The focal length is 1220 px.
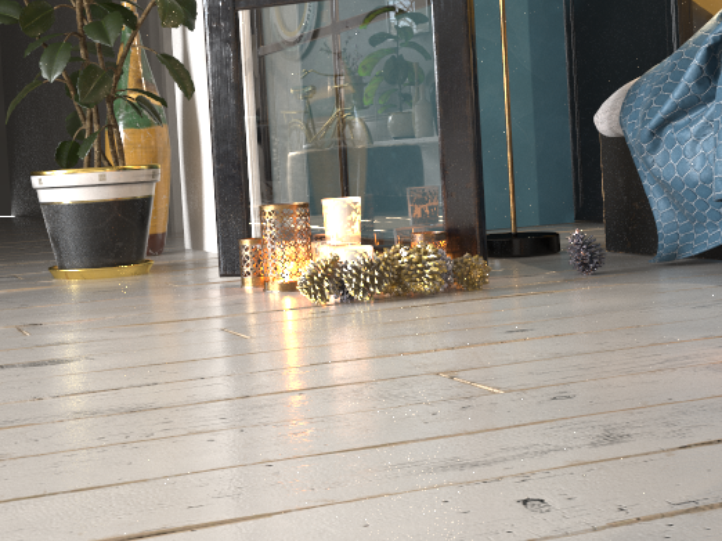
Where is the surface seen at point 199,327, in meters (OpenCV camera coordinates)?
(-0.28, 0.10, 2.14)

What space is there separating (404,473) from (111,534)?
0.90ft

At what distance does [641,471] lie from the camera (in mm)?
1057

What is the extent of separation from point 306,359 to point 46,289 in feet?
4.81

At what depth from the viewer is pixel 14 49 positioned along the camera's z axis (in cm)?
872

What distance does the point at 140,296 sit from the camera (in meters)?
2.68

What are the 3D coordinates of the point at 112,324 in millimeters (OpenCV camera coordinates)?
(-454, 99, 2216)

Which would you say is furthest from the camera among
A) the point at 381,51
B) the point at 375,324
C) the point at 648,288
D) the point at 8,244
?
the point at 8,244

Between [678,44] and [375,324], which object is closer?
[375,324]

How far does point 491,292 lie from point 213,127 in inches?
34.1

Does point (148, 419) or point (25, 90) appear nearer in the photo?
point (148, 419)

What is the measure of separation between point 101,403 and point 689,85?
162 centimetres

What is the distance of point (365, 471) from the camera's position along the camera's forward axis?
1093 millimetres

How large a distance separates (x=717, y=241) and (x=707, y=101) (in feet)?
0.98

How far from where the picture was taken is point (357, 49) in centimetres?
278

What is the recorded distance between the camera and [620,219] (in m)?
3.09

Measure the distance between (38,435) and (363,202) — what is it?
5.21 feet

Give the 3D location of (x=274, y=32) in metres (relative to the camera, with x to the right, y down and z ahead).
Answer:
(-0.20, -0.56, 2.84)

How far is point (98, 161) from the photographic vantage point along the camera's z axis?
3277 mm

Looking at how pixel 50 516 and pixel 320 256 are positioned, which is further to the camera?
pixel 320 256

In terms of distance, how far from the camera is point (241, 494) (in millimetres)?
1029

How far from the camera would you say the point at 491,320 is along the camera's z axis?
203 centimetres

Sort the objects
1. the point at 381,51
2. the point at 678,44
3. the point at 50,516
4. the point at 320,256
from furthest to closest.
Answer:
the point at 678,44 > the point at 381,51 > the point at 320,256 > the point at 50,516
